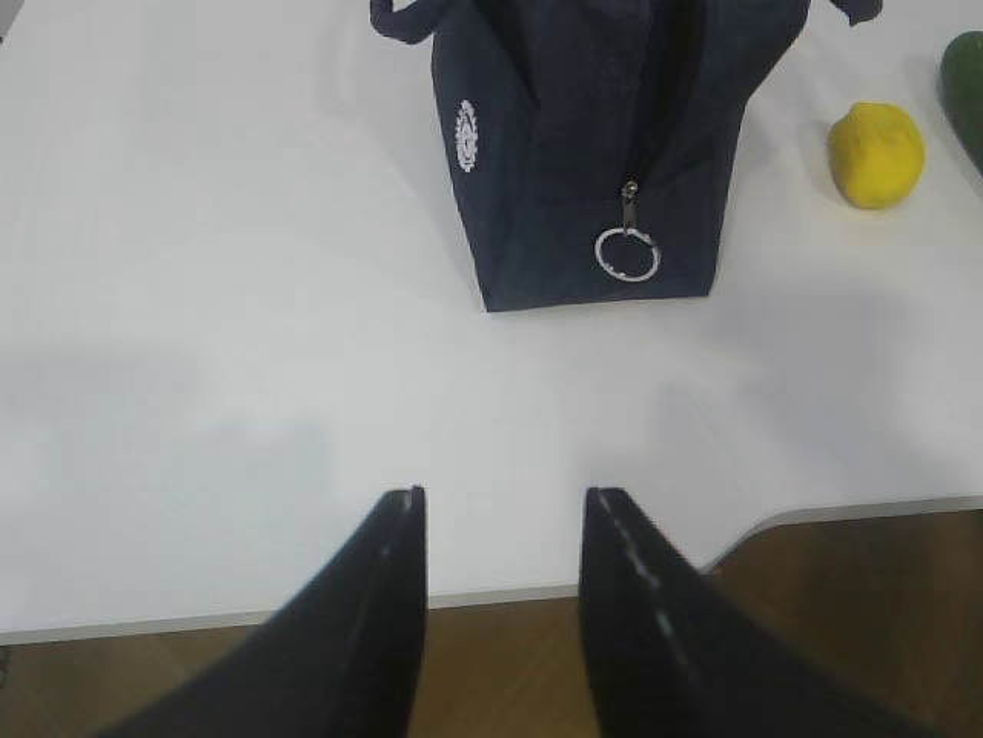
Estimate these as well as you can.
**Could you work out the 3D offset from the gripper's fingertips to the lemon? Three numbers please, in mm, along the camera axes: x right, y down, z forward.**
(215, -147, 311)

